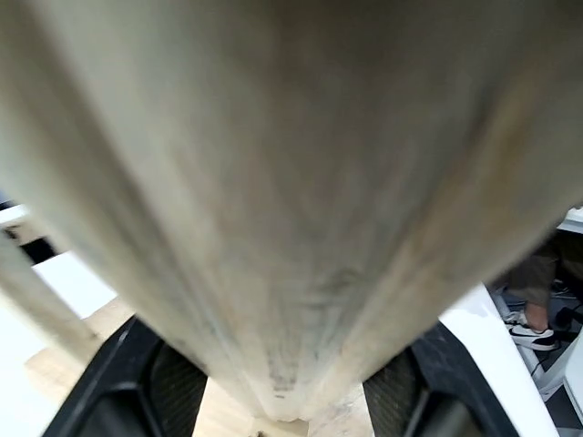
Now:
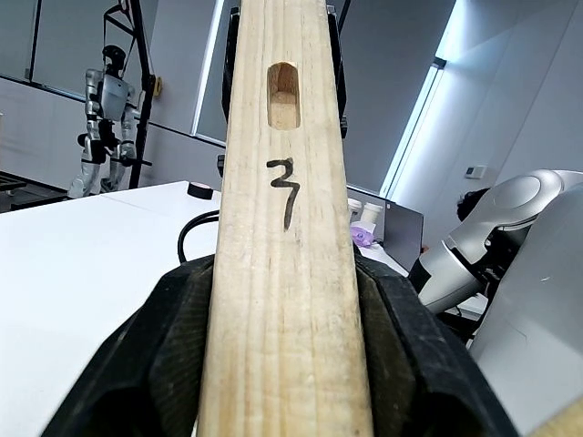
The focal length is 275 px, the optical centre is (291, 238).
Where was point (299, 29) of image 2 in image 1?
out of view
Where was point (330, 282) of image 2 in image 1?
moved
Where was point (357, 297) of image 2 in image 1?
moved
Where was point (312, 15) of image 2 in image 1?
out of view
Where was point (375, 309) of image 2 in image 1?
on the gripper
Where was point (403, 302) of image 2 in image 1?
on the gripper
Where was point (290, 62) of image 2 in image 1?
out of view
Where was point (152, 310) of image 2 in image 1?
on the gripper
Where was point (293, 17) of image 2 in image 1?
out of view
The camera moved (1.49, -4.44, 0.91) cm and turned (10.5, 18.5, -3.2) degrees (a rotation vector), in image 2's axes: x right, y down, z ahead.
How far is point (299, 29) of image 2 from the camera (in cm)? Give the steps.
In image 1: out of view, so can't triangulate
Depth by eye: about 11.9 cm
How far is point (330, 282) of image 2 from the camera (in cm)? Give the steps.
In image 1: it moved, so can't triangulate
Depth by eye: about 7.5 cm
